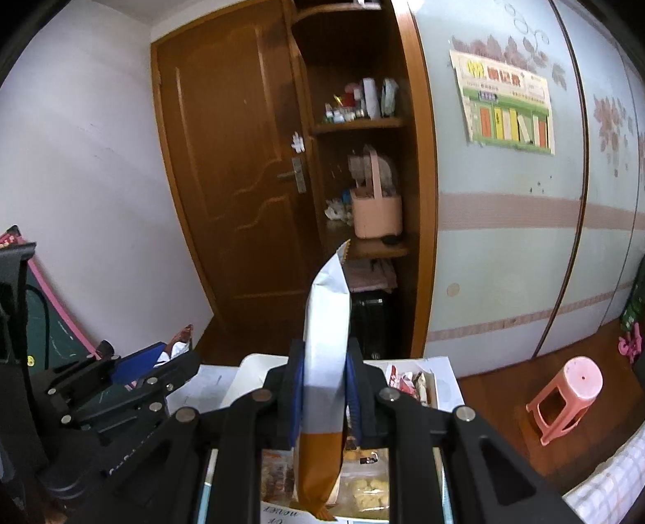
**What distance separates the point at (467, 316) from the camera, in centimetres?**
85.0 cm

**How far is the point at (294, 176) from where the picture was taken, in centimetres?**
127.4 cm

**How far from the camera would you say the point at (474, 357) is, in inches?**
37.7 in

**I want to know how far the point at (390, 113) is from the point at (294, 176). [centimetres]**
72.4 cm

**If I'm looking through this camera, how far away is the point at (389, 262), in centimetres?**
118.4 cm

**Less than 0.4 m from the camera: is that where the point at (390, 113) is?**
no

